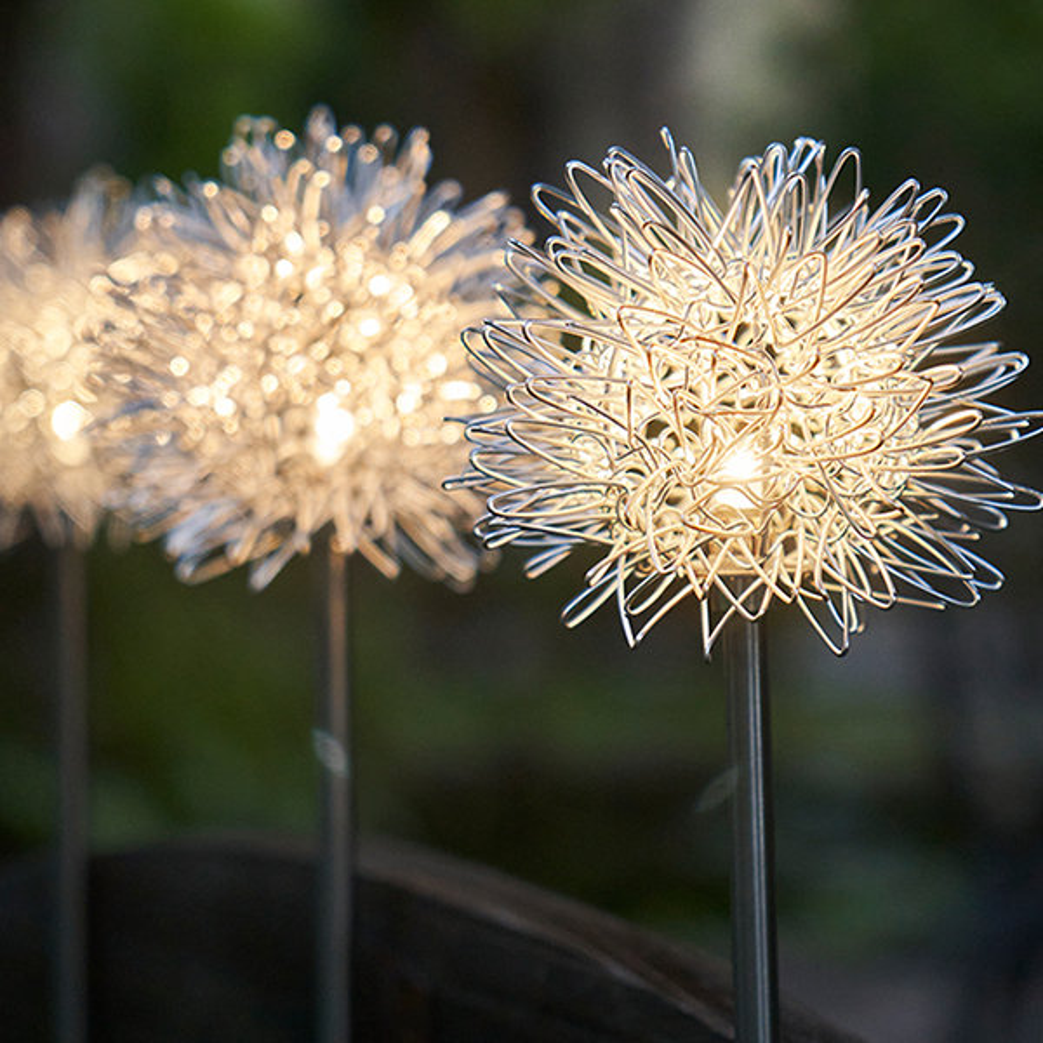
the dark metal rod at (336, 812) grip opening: 0.9cm
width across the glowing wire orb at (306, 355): 13.1cm
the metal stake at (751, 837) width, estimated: 0.9cm
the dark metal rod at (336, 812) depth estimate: 59.9cm
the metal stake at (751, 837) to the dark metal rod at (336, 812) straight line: 17.8cm
